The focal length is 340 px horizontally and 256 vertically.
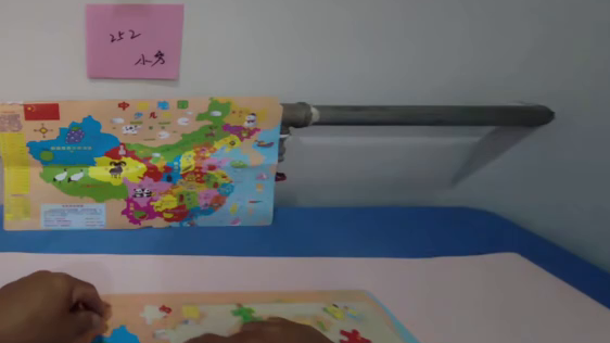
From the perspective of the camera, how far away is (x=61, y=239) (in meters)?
0.455

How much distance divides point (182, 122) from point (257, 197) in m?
0.201

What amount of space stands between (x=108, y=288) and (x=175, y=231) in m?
0.171

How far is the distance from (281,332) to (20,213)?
39.4 centimetres

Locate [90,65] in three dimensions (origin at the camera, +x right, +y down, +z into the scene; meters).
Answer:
(-0.284, -0.210, 0.432)

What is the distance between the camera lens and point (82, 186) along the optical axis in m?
0.452

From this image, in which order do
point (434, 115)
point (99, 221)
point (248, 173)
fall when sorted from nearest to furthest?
point (99, 221), point (248, 173), point (434, 115)

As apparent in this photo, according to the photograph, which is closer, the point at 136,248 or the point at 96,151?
the point at 96,151

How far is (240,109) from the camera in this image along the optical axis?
1.712ft

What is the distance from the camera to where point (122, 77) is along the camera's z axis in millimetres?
469

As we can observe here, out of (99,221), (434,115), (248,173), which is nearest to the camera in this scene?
(99,221)

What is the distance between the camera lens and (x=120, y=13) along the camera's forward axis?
1.341 ft

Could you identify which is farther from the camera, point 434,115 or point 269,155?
point 434,115

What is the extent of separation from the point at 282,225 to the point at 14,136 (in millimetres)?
464

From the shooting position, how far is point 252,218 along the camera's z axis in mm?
599

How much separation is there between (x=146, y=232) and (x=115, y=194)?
0.095 m

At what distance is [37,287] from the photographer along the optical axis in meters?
0.251

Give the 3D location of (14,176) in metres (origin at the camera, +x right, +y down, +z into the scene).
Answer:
(-0.401, 0.024, 0.406)

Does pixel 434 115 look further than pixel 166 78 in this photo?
Yes

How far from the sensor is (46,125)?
0.397m

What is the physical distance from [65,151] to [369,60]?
178.1 cm

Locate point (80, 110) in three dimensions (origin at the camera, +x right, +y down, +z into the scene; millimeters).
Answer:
(-287, -110, 413)

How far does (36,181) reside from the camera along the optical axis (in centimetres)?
42.2
